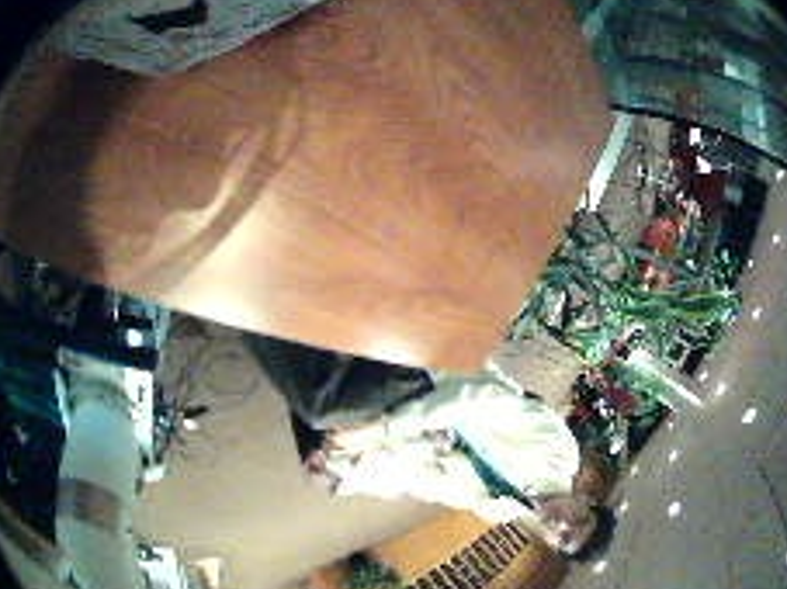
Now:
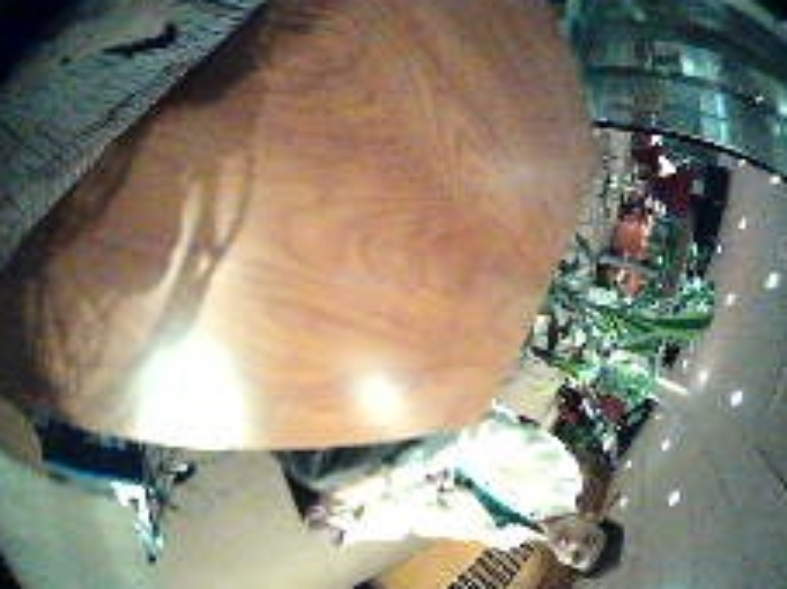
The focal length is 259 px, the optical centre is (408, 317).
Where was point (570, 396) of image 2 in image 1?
[585, 393]
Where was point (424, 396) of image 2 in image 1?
[422, 324]
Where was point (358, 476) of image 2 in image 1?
[359, 421]
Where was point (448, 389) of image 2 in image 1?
[446, 323]
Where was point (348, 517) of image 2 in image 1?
[345, 465]
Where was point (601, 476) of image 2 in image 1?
[606, 477]
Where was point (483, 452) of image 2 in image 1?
[482, 416]
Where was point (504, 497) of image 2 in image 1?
[500, 467]
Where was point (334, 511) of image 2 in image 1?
[332, 455]
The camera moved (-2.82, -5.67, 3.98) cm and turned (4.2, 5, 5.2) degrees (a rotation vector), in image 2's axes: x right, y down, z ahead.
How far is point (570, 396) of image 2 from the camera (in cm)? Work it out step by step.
In image 1: (585, 393)
Lens distortion: too large to triangulate
Depth ≈ 459.4 cm
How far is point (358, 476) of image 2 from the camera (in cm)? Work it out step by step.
In image 1: (359, 421)
Lens distortion: too large to triangulate
Depth ≈ 53.8 cm
